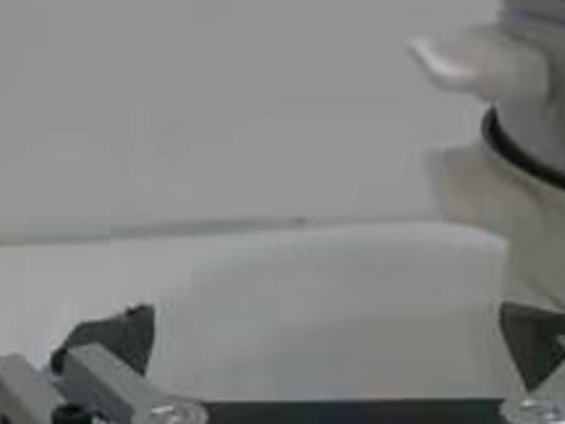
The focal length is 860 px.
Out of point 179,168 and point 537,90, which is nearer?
point 537,90

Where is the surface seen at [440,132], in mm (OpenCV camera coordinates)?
(124, -63, 671)

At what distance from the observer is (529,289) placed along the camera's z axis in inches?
14.43

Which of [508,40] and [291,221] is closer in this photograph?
[508,40]

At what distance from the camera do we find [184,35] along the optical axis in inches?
25.06

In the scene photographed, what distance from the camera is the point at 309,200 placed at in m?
0.69

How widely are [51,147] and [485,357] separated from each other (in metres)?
0.36

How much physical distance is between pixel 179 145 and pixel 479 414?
0.51 m

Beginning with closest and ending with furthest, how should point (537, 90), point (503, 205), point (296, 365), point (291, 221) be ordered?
point (537, 90), point (503, 205), point (296, 365), point (291, 221)

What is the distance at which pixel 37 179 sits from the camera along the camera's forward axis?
2.205 ft

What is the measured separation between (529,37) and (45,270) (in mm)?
421

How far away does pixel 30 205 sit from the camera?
26.73 inches

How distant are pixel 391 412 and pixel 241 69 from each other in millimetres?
493

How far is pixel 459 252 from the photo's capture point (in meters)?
0.63

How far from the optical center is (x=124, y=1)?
625 millimetres

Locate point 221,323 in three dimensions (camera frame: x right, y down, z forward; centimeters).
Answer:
(-3.9, 6.9, 55.3)

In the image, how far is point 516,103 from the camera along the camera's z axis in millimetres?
344

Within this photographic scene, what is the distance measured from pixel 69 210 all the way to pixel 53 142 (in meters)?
0.06

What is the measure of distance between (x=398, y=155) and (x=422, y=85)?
5.9cm

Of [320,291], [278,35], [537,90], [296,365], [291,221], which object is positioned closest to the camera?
[537,90]

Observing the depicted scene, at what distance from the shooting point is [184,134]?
2.179 ft

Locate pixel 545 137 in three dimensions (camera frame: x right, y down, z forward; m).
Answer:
(0.102, -0.029, 0.334)
